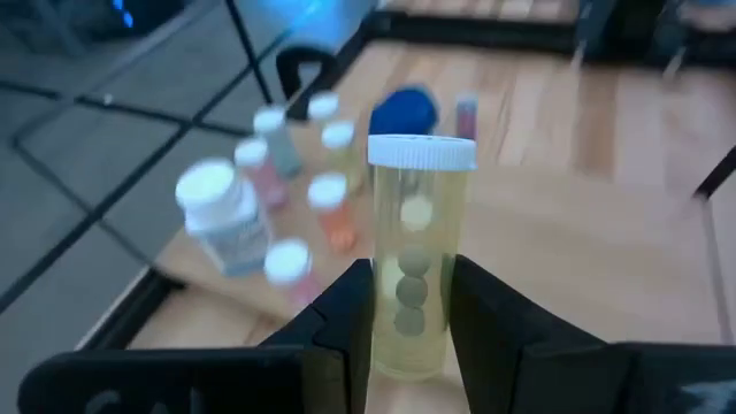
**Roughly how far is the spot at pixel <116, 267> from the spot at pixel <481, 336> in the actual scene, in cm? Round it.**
169 centimeters

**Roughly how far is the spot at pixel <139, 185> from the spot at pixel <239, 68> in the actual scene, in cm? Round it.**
101 centimeters

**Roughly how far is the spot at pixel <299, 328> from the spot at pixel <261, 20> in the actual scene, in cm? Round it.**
313 centimeters

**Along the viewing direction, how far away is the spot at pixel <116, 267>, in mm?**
1424 millimeters

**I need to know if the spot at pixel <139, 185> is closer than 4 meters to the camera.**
yep

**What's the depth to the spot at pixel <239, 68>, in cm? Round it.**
231 centimeters

